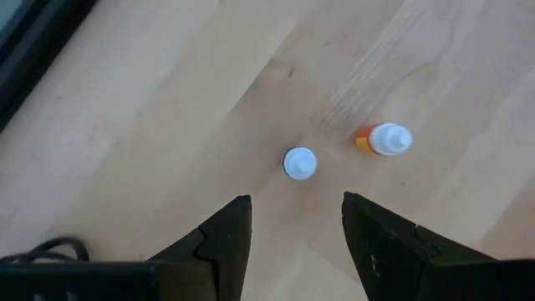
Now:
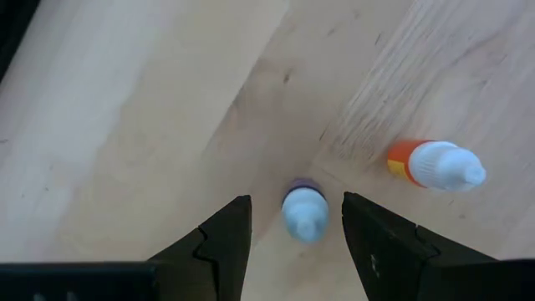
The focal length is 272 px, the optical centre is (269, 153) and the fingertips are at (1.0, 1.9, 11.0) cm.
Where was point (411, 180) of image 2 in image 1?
[370, 149]
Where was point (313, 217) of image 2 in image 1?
[305, 164]
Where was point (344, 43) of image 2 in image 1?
[334, 54]
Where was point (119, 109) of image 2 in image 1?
[158, 84]
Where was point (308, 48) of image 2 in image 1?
[308, 54]
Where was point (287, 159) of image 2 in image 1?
[285, 132]
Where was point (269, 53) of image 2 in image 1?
[279, 55]
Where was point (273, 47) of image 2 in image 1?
[283, 50]
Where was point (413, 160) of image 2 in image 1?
[372, 135]
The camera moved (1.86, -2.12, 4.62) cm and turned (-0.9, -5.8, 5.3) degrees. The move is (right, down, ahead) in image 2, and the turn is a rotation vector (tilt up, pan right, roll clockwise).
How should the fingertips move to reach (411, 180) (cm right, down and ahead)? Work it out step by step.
In image 1: (370, 149)
Lens distortion: small
Corrected for the turn = (370, 149) rotated by (0.9, 5.8, -5.3) degrees = (402, 133)
Shift in y = 133 − 180 = -47 px
Pixels from centre = 133 − 153 = -20 px
Depth = (focal length × move down − pixels from centre × move ahead) / shift = (272 × (-2.12) − (-20) × 4.62) / (-47) = (-576.64 − (-92.4)) / (-47) = -484.24 / (-47) = 10.3 cm
Right of the camera = (x − centre x) × depth / focal length = (411 − 269) × 10.3 / 272 = 5.4 cm
Down from the camera = (y − centre y) × depth / focal length = (180 − 153) × 10.3 / 272 = 1.0 cm
Offset = (right, down, depth) − fingertips = (5.4, 1.0, 10.3) − (1.0, 1.9, 11.0) = (4.4, -0.9, -0.7) cm
Between the fingers? maybe
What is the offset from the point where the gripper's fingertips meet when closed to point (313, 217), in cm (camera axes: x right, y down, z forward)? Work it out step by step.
In image 1: (305, 164)
Lens distortion: small
Corrected for the turn = (305, 164) rotated by (0.9, 5.8, -5.3) degrees = (334, 155)
Shift in y = 155 − 217 = -62 px
Pixels from centre = 155 − 153 = 2 px
Depth = (focal length × move down − pixels from centre × move ahead) / shift = (272 × (-2.12) − 2 × 4.62) / (-62) = (-576.64 − 9.24) / (-62) = -585.88 / (-62) = 9.4 cm
Right of the camera = (x − centre x) × depth / focal length = (313 − 269) × 9.4 / 272 = 1.5 cm
Down from the camera = (y − centre y) × depth / focal length = (217 − 153) × 9.4 / 272 = 2.2 cm
Offset = (right, down, depth) − fingertips = (1.5, 2.2, 9.4) − (1.0, 1.9, 11.0) = (0.5, 0.3, -1.6) cm
Between the fingers? yes
